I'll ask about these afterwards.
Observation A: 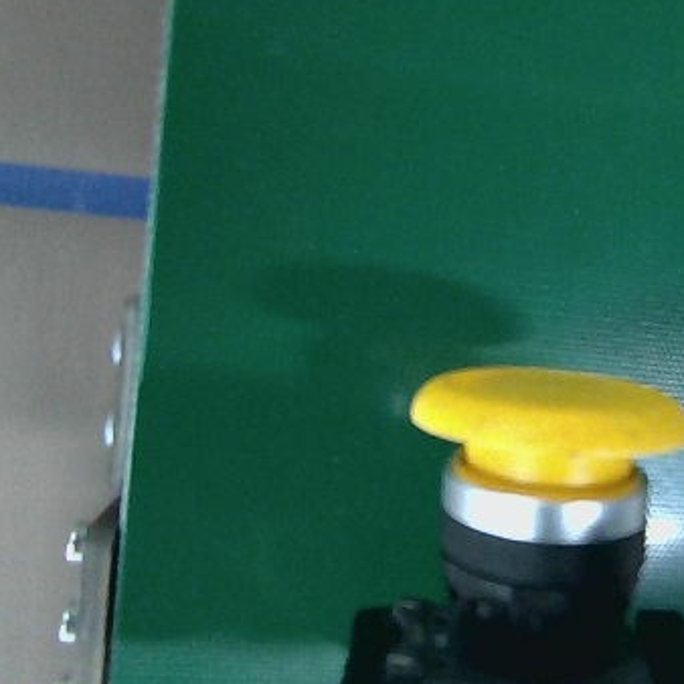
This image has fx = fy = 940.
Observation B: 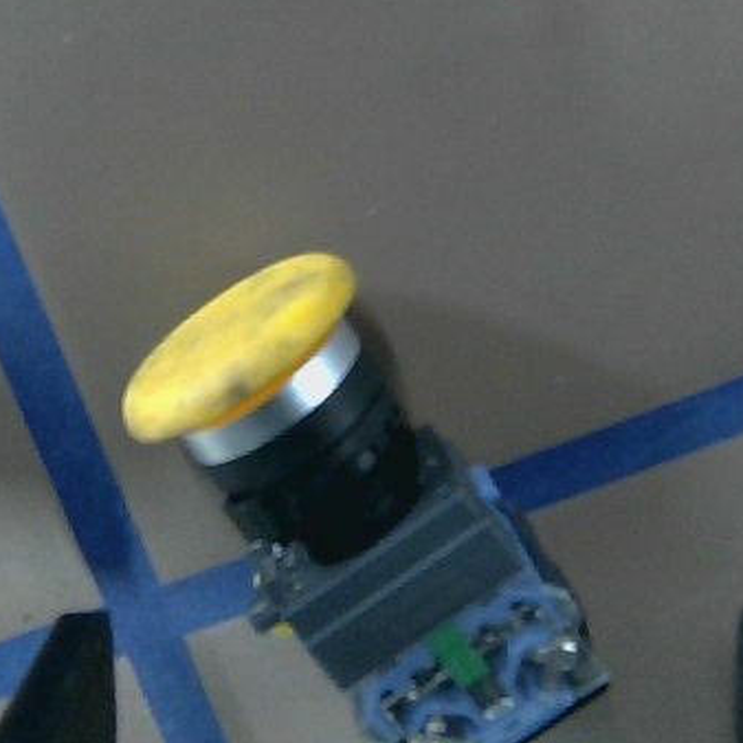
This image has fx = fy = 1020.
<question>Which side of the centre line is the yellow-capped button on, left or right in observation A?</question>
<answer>Right.</answer>
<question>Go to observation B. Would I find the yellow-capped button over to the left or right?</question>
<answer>Left.</answer>
